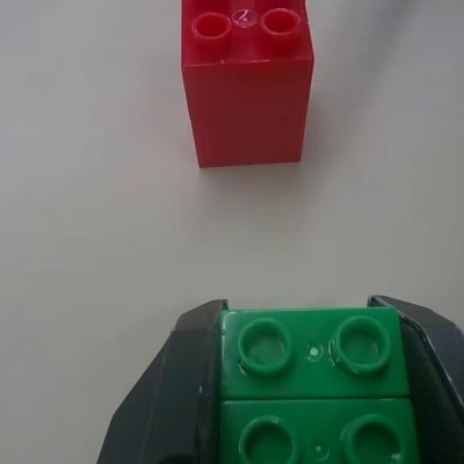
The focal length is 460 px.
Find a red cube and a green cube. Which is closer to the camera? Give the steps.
Red cube: pixel (247, 52), depth ≈ 10.9 cm
Green cube: pixel (289, 451), depth ≈ 7.3 cm
Compare the depths: 7.3 < 10.9
Closer: green cube
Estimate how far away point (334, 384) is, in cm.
7.8
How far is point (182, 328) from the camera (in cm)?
8.0
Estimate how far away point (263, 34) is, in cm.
10.8
